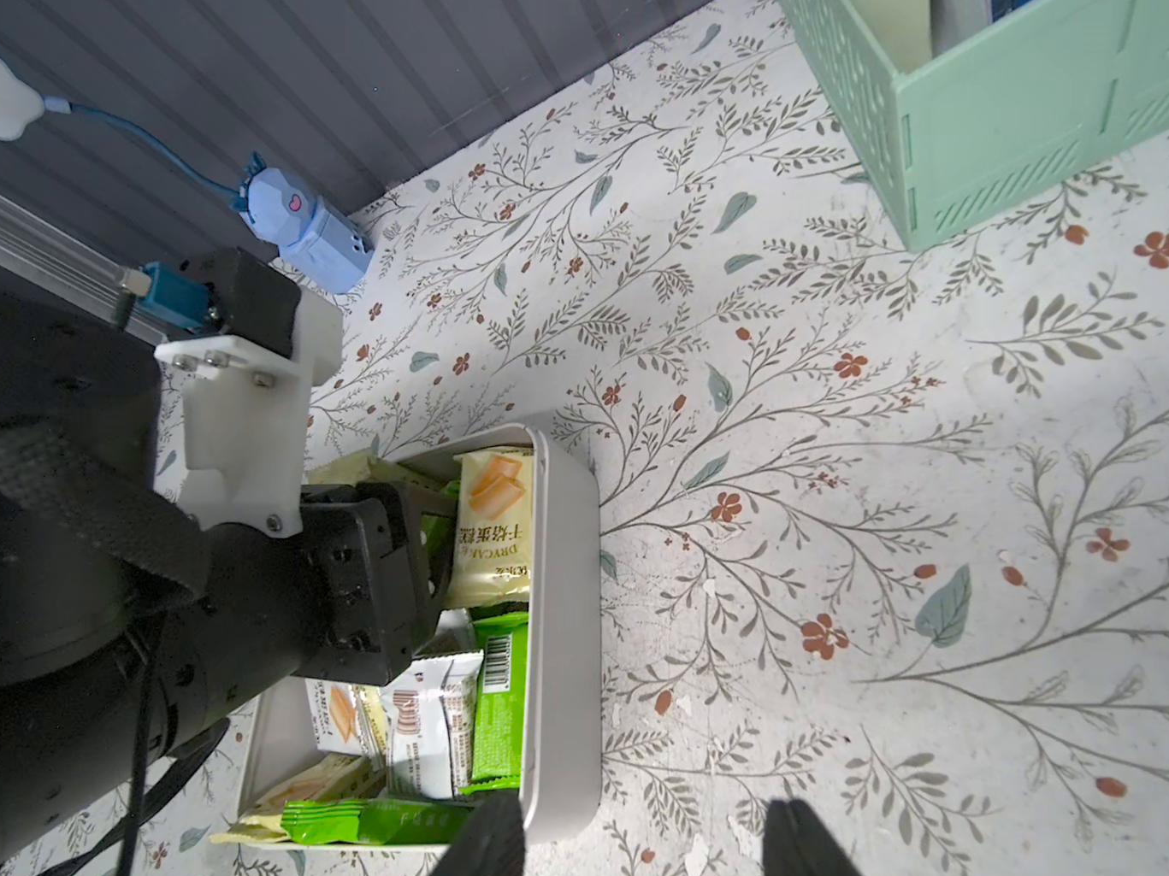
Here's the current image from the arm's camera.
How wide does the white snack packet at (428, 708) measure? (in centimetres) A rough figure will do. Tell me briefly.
Just about 4 centimetres.
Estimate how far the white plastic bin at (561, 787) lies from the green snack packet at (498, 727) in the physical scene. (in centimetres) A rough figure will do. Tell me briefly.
Close to 4 centimetres.
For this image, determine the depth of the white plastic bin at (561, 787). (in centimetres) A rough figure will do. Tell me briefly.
Approximately 25 centimetres.
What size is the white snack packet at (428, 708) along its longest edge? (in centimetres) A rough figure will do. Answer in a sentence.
I'd put the white snack packet at (428, 708) at 6 centimetres.
